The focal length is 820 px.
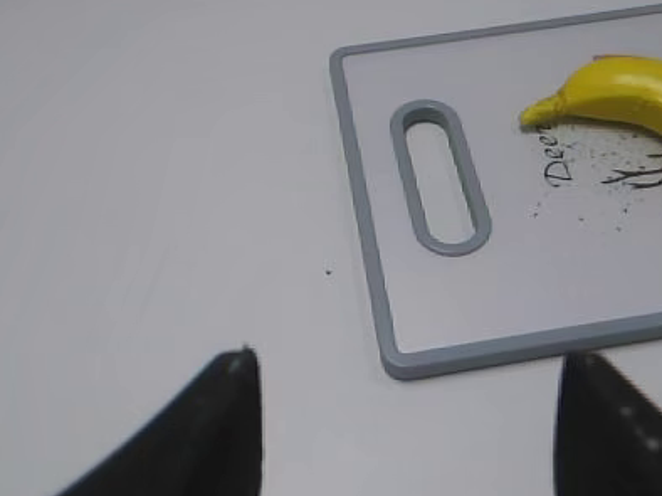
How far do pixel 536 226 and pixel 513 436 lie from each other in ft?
0.367

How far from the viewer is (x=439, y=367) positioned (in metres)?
0.377

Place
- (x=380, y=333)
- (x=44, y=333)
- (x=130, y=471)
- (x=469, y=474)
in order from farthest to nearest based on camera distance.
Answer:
1. (x=44, y=333)
2. (x=380, y=333)
3. (x=469, y=474)
4. (x=130, y=471)

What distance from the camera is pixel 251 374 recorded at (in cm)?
11.3

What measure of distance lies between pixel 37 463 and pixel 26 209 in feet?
0.494

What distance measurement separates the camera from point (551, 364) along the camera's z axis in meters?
0.374

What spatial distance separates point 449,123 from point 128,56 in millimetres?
217

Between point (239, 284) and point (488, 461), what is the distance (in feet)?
0.490

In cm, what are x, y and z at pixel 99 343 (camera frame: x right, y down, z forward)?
(-10.9, 4.5, 40.8)

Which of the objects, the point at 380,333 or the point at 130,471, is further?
the point at 380,333

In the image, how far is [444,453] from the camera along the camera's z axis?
356 mm

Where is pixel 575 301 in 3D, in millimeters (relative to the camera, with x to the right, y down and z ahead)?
(116, 26, 386)

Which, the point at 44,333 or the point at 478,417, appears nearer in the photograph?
the point at 478,417

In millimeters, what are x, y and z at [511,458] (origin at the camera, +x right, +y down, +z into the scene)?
(77, 89, 351)

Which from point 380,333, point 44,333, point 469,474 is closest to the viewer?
point 469,474

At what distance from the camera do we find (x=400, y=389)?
14.79 inches

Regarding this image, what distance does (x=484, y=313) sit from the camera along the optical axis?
15.28 inches

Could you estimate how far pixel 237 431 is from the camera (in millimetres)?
106

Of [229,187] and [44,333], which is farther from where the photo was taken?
[229,187]

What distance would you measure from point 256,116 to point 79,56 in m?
0.135

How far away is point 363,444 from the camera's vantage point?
36.2 cm

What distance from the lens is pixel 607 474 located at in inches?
3.73

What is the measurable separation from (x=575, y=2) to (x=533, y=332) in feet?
0.838
